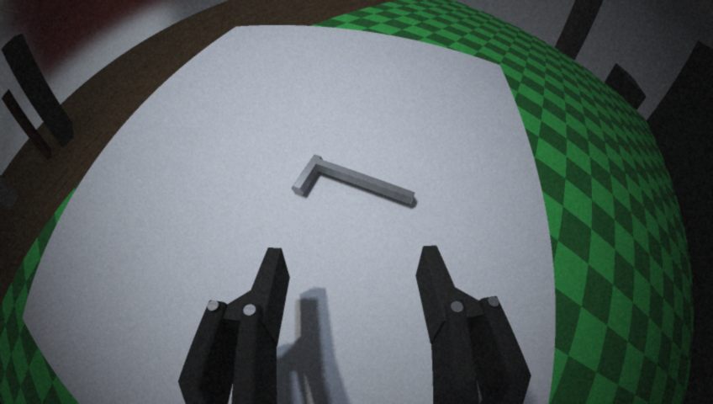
Question: what is distance of the hex key near x=350, y=178 to the camera
(A) 8.9 cm
(B) 17.2 cm
Answer: B

Question: I want to know how far the spot at pixel x=179, y=185 is from the camera.
(A) 9.8 cm
(B) 16.9 cm
Answer: B

Question: What's the range from the camera to the spot at pixel x=189, y=258?
(A) 28.5 cm
(B) 14.0 cm
Answer: B

Question: How much is the distance from the spot at pixel x=333, y=25 to the hex key near x=350, y=178?
(A) 20.6 cm
(B) 31.8 cm
Answer: B

